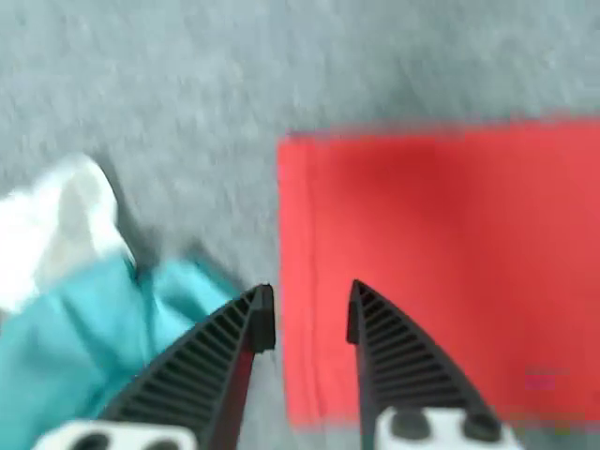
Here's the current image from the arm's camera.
(1) From the camera's point of view, how much farther is the spot at pixel x=401, y=89 than the spot at pixel x=124, y=400 in centimeters? A rough figure will do. Digits only.
Solution: 15
(2) From where this photo was taken, how far away is the spot at pixel x=2, y=412 in centimeters? A rough figure will do. Digits only.
Solution: 18
(3) Range to the spot at pixel x=547, y=34 in centimeters? A rough figure will do. Digits only.
Solution: 22
(4) Could you check if the spot at pixel x=454, y=56 is closer to the camera than 50 cm?
Solution: yes
(5) What is the depth value of the spot at pixel x=433, y=405 in centimeters? A rough figure will do. Digits only.
Solution: 8
